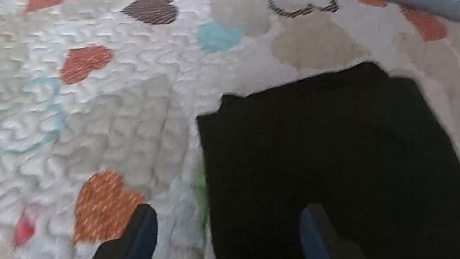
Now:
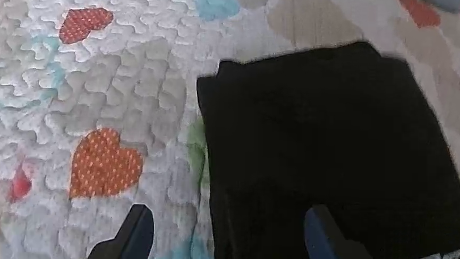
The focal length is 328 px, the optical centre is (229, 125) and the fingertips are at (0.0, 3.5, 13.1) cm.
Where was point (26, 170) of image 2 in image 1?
[30, 215]
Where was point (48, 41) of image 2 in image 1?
[49, 82]
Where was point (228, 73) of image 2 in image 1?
[229, 107]
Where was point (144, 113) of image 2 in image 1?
[147, 153]
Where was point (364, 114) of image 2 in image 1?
[374, 141]
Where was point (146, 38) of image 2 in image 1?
[147, 75]
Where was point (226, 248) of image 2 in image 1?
out of view
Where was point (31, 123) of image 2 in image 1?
[33, 166]
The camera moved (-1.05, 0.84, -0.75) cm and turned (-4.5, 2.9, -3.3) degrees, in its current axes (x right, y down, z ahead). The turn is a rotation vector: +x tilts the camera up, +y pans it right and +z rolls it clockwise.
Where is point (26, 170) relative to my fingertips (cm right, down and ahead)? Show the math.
Match in image 1: (30, 215)
Lens distortion: too large to triangulate
Estimated depth: about 20.4 cm
Right of the camera: about -14.8 cm
Down from the camera: about 3.3 cm
From the fingertips = (right, down, depth) - fingertips = (-14.8, 3.3, 20.4) - (0.0, 3.5, 13.1) = (-14.8, -0.2, 7.3) cm
Would closing now pinch that exact spot? no
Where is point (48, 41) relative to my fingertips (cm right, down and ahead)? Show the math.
Match in image 1: (49, 82)
Lens distortion: too large to triangulate
Estimated depth: about 28.7 cm
Right of the camera: about -18.3 cm
Down from the camera: about -8.5 cm
From the fingertips = (right, down, depth) - fingertips = (-18.3, -8.5, 28.7) - (0.0, 3.5, 13.1) = (-18.3, -12.0, 15.6) cm
Would closing now pinch that exact spot? no
